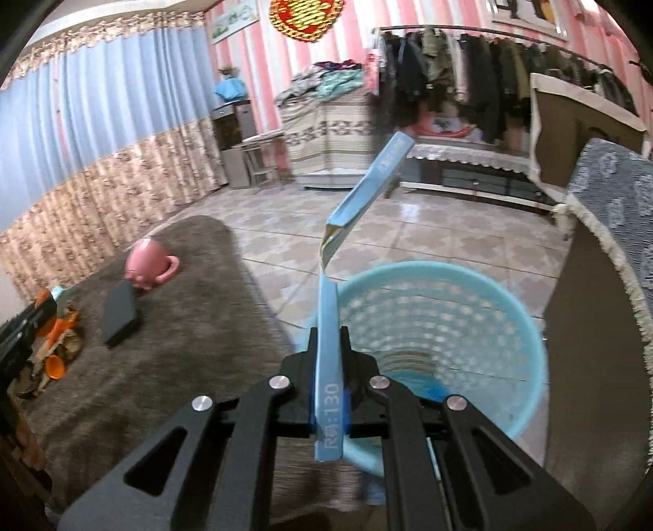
The camera depth at the surface at (464, 147) is 1.47 m.
distance from the surface at (145, 295) to the surface at (464, 147) is roughly 1.94 m
Measured from the camera, the surface at (179, 107) is 2.01 m away.
The surface at (268, 108) lies at roughly 2.32 m from the camera.
